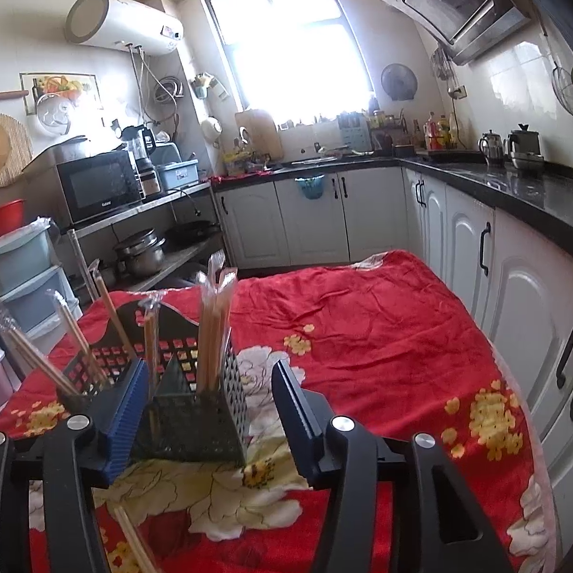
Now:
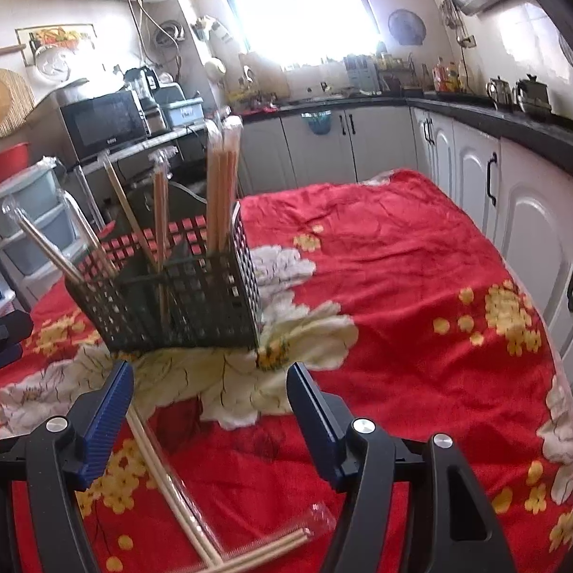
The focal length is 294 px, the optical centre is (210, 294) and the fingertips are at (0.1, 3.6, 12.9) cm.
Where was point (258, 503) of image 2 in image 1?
out of view
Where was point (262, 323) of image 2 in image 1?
[249, 436]
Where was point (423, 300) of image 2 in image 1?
[408, 414]
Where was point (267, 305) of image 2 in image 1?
[255, 417]
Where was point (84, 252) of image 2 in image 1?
[74, 360]
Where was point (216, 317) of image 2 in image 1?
[204, 437]
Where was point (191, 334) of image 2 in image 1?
[180, 448]
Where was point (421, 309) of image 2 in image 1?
[406, 425]
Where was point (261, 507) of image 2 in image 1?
out of view
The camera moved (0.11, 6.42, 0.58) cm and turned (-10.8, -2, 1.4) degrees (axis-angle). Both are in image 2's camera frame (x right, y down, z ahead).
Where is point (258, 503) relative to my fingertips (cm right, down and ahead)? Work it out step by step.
Match in image 1: out of view, so can't triangulate
Depth by eye ~ 15.3 cm
Right of the camera ~ 3.1 cm
Down from the camera ~ 13.5 cm
From the fingertips = (right, down, depth) - fingertips = (3.1, 13.5, 15.3) - (0.1, 3.6, 12.9) = (3.0, 9.9, 2.4) cm
Between the fingers? no
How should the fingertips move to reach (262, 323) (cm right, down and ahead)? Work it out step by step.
Match in image 1: (249, 436)
Lens distortion: too large to triangulate
Depth by eye ~ 30.0 cm
Right of the camera = (x - centre x) * depth / focal length = (262 - 210) * 30.0 / 294 = 5.3 cm
Down from the camera = (y - centre y) * depth / focal length = (323 - 294) * 30.0 / 294 = 3.0 cm
From the fingertips = (right, down, depth) - fingertips = (5.3, 3.0, 30.0) - (0.1, 3.6, 12.9) = (5.2, -0.6, 17.1) cm
Between the fingers? no
